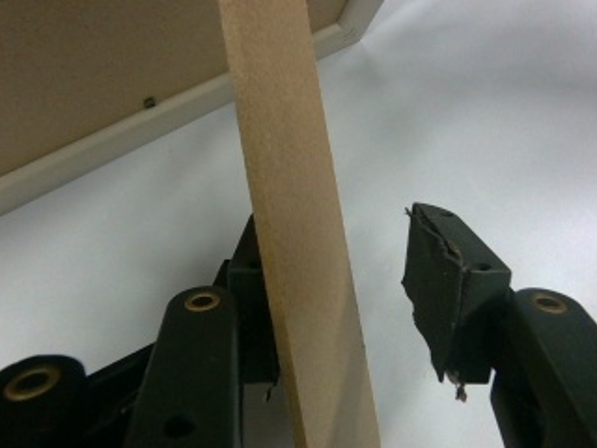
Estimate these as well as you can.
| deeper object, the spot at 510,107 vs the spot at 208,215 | The spot at 510,107 |
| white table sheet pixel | 571,120 |
